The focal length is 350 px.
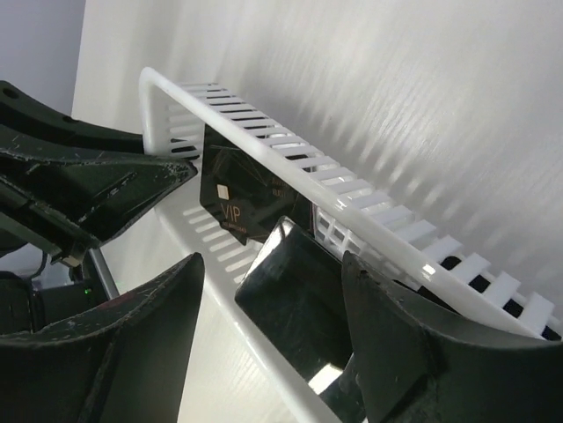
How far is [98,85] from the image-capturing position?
1.441 feet

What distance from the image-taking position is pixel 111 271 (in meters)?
0.44

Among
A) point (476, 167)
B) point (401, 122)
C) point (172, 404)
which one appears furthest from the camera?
point (401, 122)

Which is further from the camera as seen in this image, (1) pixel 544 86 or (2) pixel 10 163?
(2) pixel 10 163

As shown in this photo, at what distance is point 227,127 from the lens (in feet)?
0.48

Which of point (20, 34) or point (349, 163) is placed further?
point (20, 34)

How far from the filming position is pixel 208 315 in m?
0.27

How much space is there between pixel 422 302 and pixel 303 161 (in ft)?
0.23

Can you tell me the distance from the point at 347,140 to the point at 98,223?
165 millimetres

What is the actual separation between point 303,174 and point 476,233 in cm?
7.1

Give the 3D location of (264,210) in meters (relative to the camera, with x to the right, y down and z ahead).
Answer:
(-0.009, -0.002, 0.184)

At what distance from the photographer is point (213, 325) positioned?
269 mm

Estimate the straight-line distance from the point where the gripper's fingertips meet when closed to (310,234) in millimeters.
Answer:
23

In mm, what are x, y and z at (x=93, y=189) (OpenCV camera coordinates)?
(-115, -15, 210)

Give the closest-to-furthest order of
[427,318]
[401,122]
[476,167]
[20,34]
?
[427,318], [476,167], [401,122], [20,34]

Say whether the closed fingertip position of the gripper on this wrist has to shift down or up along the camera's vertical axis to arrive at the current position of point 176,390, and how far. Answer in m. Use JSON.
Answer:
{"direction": "down", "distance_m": 0.036}

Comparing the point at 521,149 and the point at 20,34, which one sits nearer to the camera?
the point at 521,149

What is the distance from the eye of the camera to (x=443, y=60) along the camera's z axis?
5.34 inches

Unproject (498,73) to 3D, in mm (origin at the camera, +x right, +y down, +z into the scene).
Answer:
(78, -51, 122)

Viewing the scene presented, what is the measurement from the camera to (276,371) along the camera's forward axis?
16.3 cm

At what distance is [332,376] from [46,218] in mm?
185

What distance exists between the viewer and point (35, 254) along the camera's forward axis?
0.71 metres

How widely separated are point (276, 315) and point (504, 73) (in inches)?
5.41

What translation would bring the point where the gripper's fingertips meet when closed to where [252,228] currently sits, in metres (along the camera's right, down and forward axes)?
(-0.012, -0.012, 0.047)

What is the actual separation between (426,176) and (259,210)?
8.5cm

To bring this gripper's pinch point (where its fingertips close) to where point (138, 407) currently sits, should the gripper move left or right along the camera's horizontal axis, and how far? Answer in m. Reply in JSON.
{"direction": "left", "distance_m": 0.029}

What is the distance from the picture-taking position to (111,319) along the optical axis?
7.9cm
